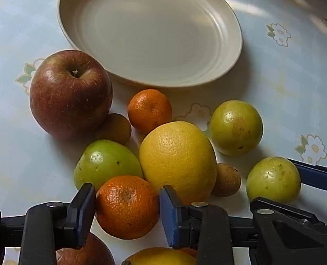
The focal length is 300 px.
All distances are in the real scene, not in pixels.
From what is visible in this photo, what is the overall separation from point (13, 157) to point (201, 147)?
0.144 meters

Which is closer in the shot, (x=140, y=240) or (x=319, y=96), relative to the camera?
(x=140, y=240)

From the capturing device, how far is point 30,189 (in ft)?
0.684

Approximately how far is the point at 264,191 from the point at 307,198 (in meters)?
0.085

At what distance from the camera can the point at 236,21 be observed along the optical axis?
32.7 centimetres

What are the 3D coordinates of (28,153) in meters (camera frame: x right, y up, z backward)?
(-0.106, -0.017, -0.221)

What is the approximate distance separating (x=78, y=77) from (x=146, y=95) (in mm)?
59

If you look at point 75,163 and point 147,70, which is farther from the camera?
point 147,70

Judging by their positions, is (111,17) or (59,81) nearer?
(59,81)

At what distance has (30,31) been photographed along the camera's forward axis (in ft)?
0.905

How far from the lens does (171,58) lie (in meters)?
0.303

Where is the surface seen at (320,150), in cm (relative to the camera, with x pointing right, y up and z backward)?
(18.0, -2.2, -30.9)

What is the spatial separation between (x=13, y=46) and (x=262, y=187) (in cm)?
26.1

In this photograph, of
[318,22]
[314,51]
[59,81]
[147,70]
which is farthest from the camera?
[318,22]

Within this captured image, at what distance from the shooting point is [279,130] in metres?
0.304

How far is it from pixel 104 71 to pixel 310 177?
197mm

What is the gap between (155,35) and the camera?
1.028 feet

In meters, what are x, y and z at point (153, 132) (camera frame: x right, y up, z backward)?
(-0.008, 0.000, -0.220)

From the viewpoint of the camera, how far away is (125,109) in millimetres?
263

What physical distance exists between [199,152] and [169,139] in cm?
2.3

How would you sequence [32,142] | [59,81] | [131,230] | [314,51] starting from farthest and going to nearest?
1. [314,51]
2. [32,142]
3. [59,81]
4. [131,230]

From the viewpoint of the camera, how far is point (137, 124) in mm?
244

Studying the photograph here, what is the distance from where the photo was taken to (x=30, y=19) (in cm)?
28.4
